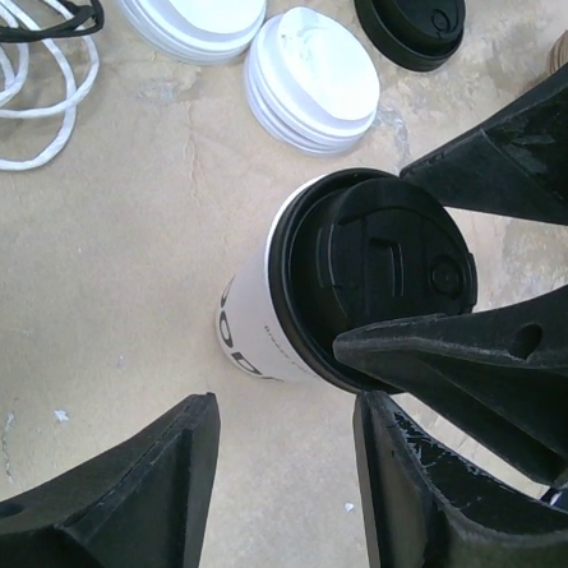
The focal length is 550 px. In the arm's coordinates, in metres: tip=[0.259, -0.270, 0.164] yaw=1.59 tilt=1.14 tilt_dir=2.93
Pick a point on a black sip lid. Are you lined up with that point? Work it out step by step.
Black sip lid: pixel (378, 267)
Spot straight below the gripper: (168, 426)
Gap right in the image ≈ 0.039 m
Gap up in the image ≈ 0.049 m
Image right, in the arm's axes = (cos(yaw), sin(yaw)) = (cos(1.59), sin(1.59)) = (-0.019, 1.000)
Image up, in the arm's axes = (-sin(yaw), cos(yaw)) = (-1.000, -0.019)
Move = gap right · image right + gap up · image up = 0.039 · (-0.019, 1.000) + 0.049 · (-1.000, -0.019) = (-0.050, 0.038) m
Target = tip + move = (0.259, -0.270) + (-0.050, 0.038) = (0.209, -0.232) m
Length of the move = √((-0.050)² + 0.038²) = 0.063 m
Lined up (within 0.02 m)? 0.063 ≥ 0.02, so no
